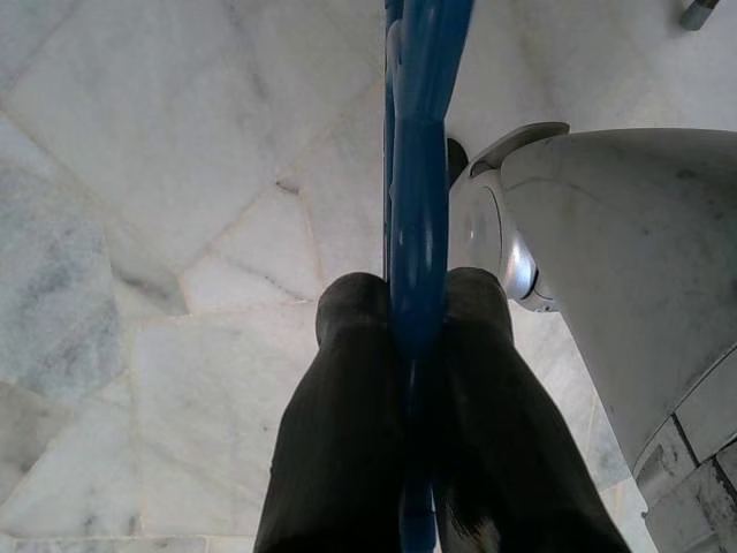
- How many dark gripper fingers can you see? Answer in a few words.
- Two fingers
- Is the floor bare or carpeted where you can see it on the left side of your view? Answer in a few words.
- Bare, with no carpet
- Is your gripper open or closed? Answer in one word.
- Closed
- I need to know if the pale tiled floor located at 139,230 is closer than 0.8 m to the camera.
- yes
